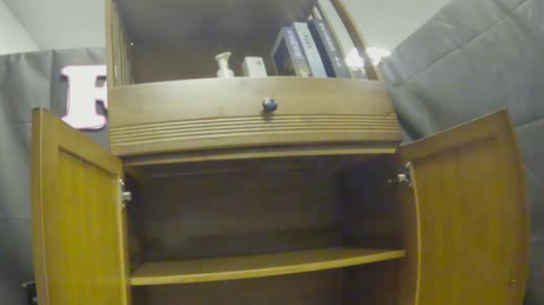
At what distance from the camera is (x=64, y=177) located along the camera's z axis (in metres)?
0.345

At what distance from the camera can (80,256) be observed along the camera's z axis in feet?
1.140

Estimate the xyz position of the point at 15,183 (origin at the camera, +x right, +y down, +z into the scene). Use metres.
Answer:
(-0.897, 0.096, 0.910)

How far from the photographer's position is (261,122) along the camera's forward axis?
2.114 ft

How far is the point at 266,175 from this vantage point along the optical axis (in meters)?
0.978

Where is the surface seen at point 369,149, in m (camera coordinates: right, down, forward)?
(0.211, -0.015, 0.690)

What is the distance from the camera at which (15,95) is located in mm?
1061

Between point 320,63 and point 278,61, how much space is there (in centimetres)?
19.7

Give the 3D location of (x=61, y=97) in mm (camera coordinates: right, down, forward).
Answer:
(-835, -298, 1162)

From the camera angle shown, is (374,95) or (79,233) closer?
(79,233)

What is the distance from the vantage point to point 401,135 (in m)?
0.706

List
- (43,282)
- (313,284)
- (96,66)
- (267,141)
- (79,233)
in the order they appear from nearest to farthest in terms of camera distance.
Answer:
(43,282), (79,233), (267,141), (313,284), (96,66)

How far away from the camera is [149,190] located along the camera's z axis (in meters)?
0.877

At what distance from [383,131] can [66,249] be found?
648 millimetres

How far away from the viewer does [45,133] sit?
310mm

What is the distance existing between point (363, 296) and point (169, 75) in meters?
0.968

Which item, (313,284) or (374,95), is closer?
(374,95)

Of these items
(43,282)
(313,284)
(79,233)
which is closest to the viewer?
(43,282)

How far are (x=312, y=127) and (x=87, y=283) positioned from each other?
20.28 inches

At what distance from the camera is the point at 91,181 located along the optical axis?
1.415ft

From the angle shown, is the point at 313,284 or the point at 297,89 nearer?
the point at 297,89

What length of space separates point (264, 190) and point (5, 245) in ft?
2.950

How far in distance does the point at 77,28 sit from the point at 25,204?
2.492 m
